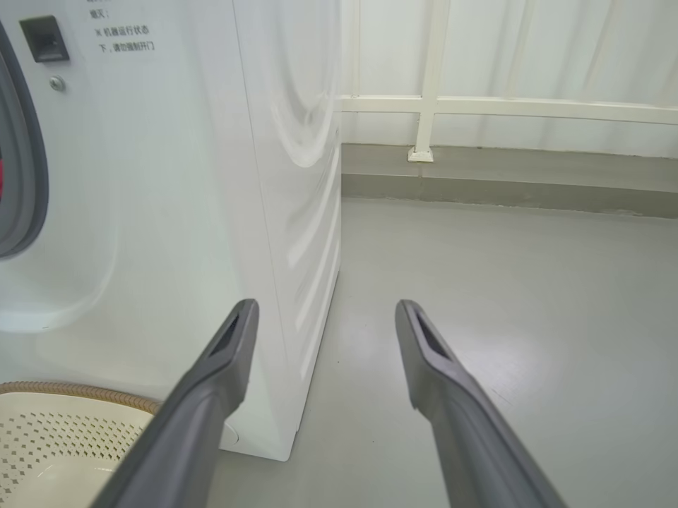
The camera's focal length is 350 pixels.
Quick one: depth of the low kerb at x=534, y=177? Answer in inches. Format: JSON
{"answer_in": 35.8}

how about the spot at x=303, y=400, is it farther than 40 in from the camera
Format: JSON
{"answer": false}

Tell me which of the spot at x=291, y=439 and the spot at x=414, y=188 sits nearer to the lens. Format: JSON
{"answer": "spot at x=291, y=439"}

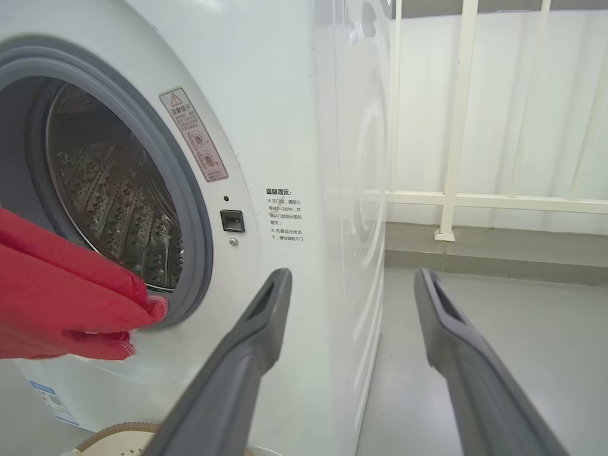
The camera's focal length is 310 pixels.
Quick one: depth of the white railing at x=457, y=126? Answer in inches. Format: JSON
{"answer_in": 35.0}

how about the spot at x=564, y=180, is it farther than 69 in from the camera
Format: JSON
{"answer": false}

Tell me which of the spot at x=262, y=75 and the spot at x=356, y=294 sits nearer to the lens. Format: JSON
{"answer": "spot at x=262, y=75"}

